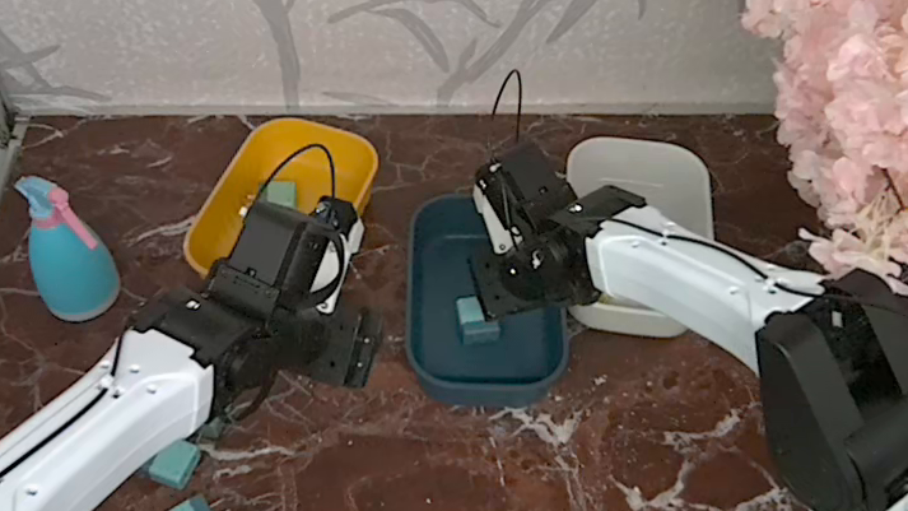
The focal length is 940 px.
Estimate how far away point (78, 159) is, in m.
1.186
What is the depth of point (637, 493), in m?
0.910
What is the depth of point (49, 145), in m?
1.207
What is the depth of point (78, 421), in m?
0.515
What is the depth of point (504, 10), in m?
1.161
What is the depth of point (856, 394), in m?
0.576
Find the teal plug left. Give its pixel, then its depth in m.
(177, 464), 0.904 m
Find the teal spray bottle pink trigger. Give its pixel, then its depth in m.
(78, 282), 1.006 m
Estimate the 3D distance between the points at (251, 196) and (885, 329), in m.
0.741
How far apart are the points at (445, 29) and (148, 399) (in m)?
0.744
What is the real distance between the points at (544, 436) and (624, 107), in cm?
50.6
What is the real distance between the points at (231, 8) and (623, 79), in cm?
51.9
